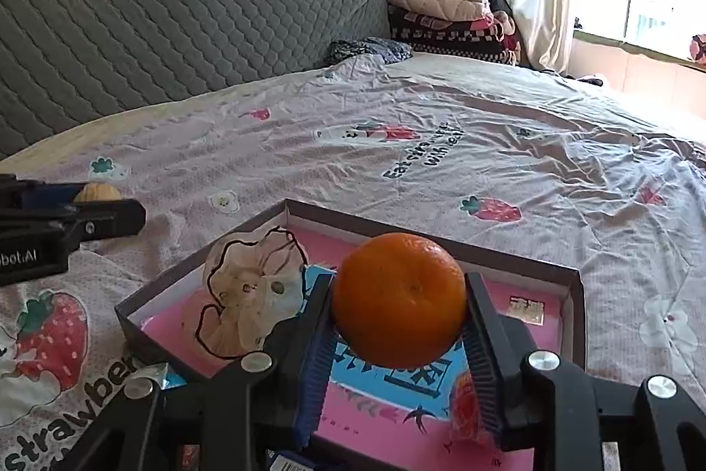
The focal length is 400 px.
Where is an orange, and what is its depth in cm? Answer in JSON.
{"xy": [399, 297], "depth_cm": 9.5}
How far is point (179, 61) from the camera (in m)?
0.818
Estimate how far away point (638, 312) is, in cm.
31.4
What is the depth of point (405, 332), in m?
0.093
